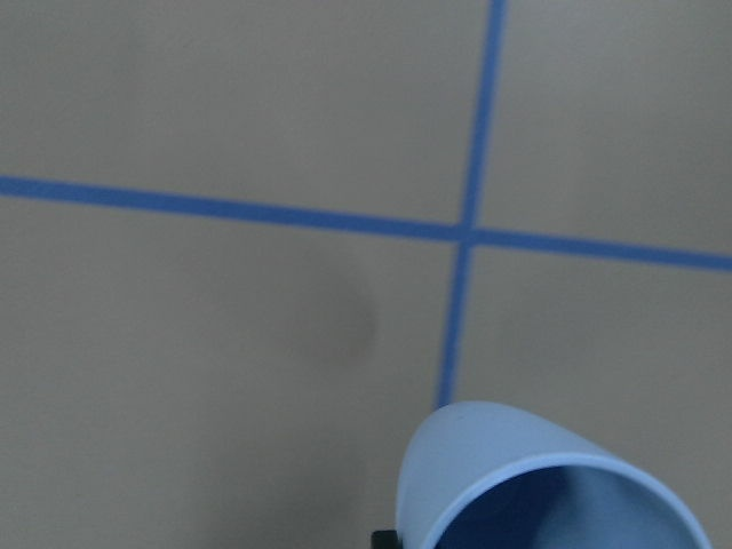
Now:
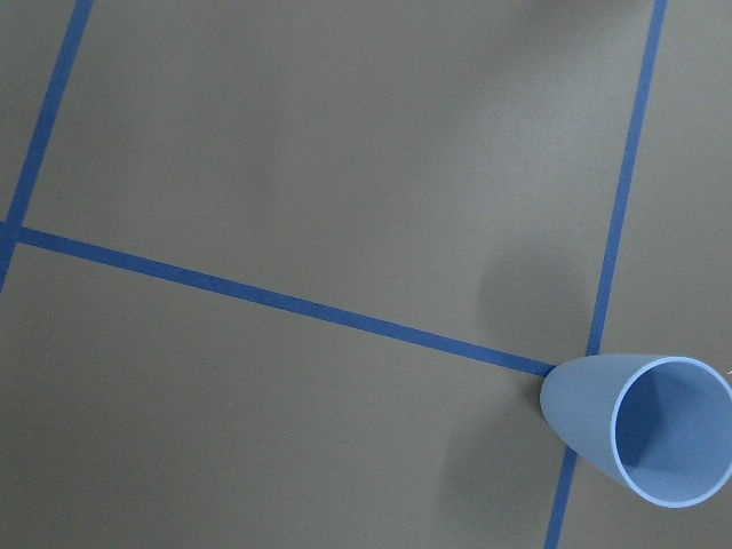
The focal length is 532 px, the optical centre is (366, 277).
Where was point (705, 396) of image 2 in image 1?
out of view
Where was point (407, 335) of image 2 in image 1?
out of view
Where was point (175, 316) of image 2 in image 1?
[659, 281]
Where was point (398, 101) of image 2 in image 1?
out of view
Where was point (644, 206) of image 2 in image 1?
out of view
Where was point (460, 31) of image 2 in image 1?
out of view
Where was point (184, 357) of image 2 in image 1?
[673, 322]
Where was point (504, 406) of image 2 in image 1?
out of view
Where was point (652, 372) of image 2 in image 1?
out of view
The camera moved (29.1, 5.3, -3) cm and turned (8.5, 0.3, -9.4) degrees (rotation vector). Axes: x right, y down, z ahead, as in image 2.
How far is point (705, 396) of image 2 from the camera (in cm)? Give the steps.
Match in image 1: out of view, so can't triangulate
Depth ≈ 30.6 cm
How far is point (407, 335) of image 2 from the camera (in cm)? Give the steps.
Match in image 1: out of view, so can't triangulate
Depth ≈ 36.8 cm
